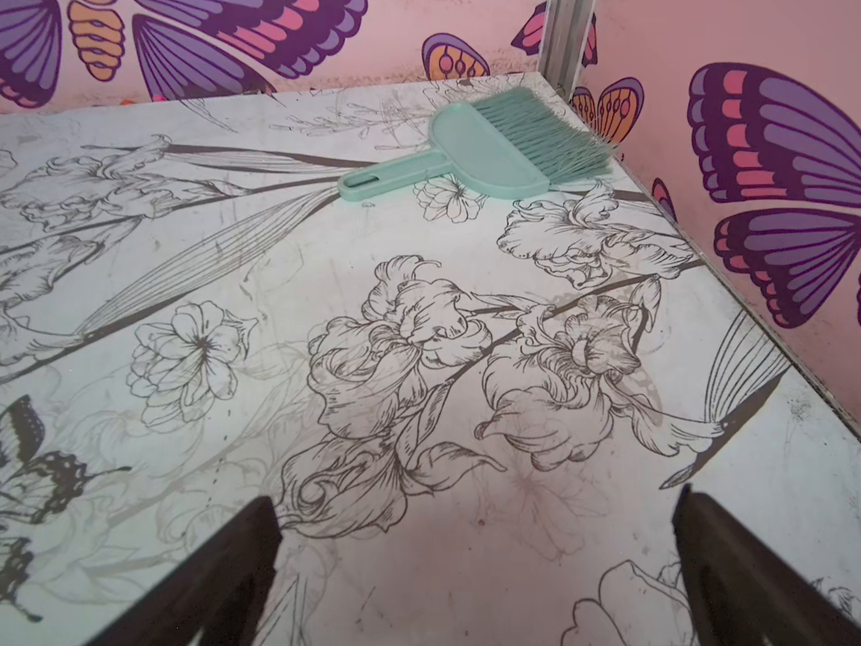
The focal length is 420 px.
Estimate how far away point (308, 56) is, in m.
0.38
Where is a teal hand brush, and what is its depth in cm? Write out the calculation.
Position in the image: (500, 140)
Edge pixels: (338, 188), (577, 129)
Size in the image = sqrt((577 - 338)^2 + (188 - 129)^2) = 246 px
Actual size ≈ 19.3 cm
Depth = focal length * actual size / size in the image = 420 * 19.3 / 246 = 33.0 cm
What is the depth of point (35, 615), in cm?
13.8
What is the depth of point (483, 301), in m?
0.23
